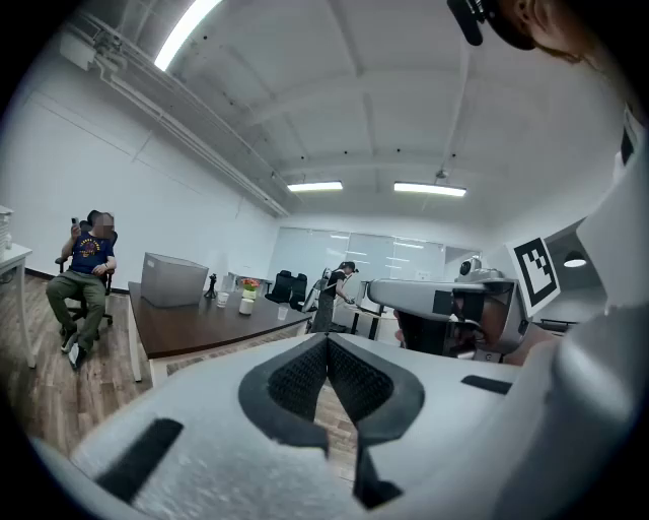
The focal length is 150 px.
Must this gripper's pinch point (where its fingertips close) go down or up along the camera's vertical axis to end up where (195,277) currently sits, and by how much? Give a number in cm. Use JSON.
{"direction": "down", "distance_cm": 4.8}

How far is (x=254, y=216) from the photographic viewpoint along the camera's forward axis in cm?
375.1

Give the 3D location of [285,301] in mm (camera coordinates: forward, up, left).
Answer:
(3396, -946, 869)

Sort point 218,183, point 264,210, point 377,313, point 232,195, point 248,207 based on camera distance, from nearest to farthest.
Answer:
point 377,313, point 218,183, point 232,195, point 248,207, point 264,210

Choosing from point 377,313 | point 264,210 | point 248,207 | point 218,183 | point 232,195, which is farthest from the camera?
point 264,210

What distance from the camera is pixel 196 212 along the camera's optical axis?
239.7cm

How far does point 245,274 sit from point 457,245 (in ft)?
15.467

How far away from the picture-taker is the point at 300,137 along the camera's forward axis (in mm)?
2615

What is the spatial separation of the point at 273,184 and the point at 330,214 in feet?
5.968

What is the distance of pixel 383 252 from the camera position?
321.8 centimetres

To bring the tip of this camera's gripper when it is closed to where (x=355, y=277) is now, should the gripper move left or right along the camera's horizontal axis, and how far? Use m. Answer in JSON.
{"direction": "right", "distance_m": 0.713}

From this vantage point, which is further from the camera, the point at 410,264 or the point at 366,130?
the point at 410,264

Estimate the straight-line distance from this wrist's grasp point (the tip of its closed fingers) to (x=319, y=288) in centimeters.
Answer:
225.8

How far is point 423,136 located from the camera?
6.188 ft

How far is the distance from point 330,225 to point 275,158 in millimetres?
2224

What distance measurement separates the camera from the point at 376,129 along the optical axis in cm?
208.0

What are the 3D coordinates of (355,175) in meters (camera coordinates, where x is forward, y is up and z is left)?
(3.246, 1.983, -0.752)

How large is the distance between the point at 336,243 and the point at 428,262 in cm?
211.8

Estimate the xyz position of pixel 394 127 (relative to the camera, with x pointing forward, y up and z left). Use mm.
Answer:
(1928, 2219, -1200)

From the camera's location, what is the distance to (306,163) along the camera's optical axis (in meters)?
3.156

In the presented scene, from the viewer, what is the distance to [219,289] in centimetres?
312.2

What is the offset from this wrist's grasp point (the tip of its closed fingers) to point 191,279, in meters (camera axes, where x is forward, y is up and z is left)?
(0.582, -0.056, 0.744)

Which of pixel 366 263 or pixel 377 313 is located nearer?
pixel 377 313

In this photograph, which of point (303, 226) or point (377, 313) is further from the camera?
point (303, 226)

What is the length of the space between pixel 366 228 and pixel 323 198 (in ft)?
4.908

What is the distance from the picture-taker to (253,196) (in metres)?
3.616

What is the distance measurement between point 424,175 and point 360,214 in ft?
5.540
